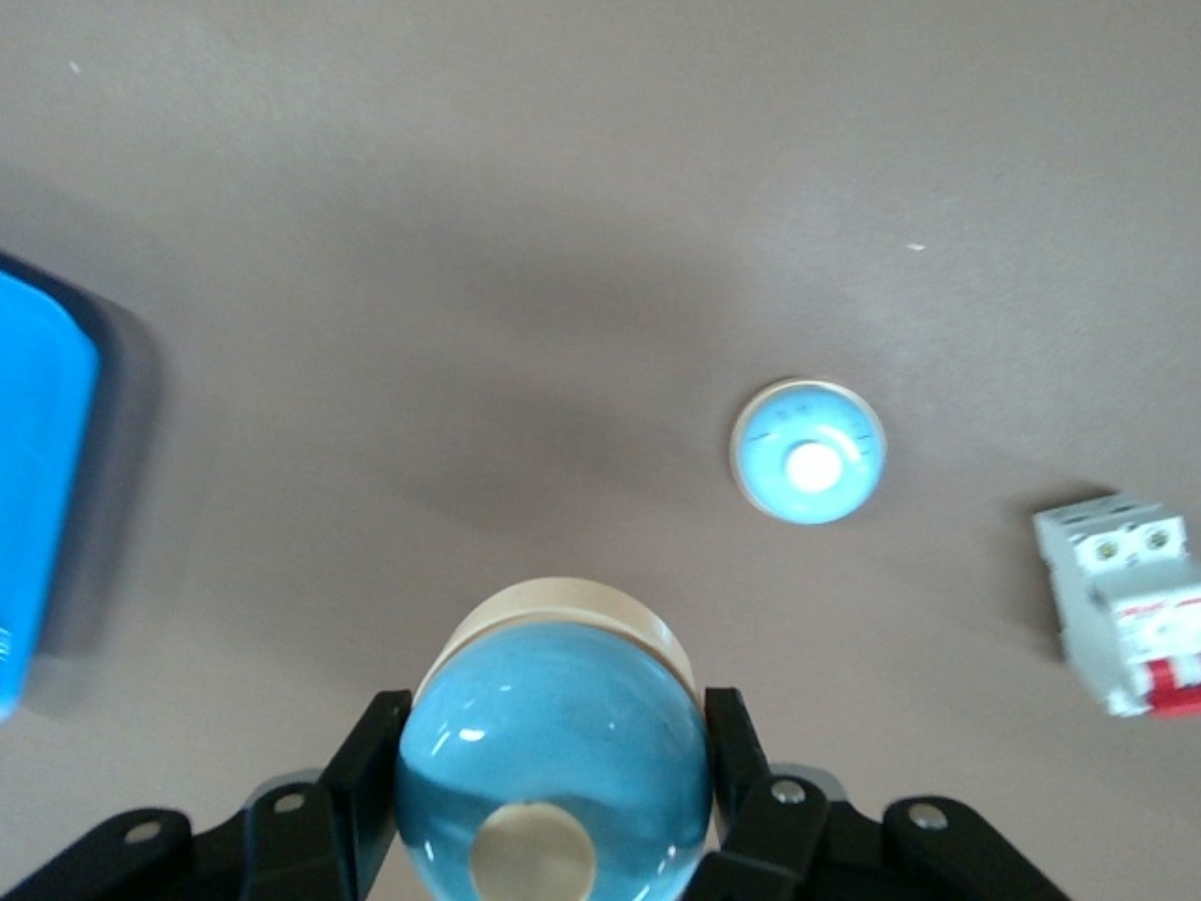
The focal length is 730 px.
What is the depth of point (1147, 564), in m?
0.27
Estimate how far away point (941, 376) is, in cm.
31.0
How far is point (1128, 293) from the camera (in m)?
0.29
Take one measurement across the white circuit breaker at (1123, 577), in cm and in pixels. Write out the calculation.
True size ~ 9.0 cm
Endpoints: (1103, 494), (1159, 716)
Size in the image = sqrt((1159 - 1103)**2 + (716 - 494)**2) = 229 px
